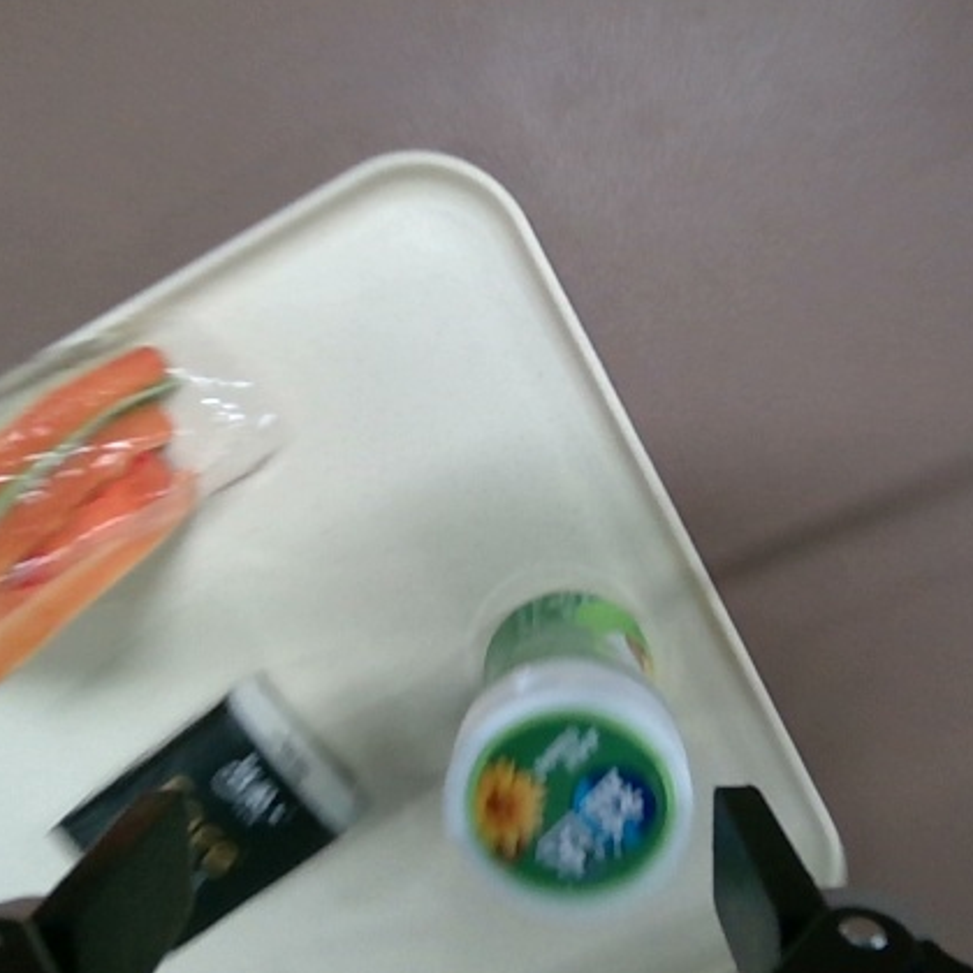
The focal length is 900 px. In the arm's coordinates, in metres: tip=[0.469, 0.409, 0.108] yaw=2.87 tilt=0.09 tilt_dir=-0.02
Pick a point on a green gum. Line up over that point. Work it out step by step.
Green gum: pixel (566, 774)
Going straight down, the gripper lands at: (488, 708)
Error right in the picture ≈ 0.017 m
Error up in the picture ≈ -0.013 m
Picture right, in the arm's axes = (cos(yaw), sin(yaw)) = (cos(2.87), sin(2.87)) = (-0.963, 0.268)
Picture up, in the arm's axes = (-sin(yaw), cos(yaw)) = (-0.268, -0.963)
Move = error right × picture right + error up × picture up = 0.017 × (-0.963, 0.268) + (-0.013) × (-0.268, -0.963) = (-0.013, 0.017) m
Target = tip + move = (0.469, 0.409) + (-0.013, 0.017) = (0.456, 0.426) m
Length of the move = √((-0.013)² + 0.017²) = 0.021 m
Already lined up (within 0.02 m)? 0.021 ≥ 0.02, so no
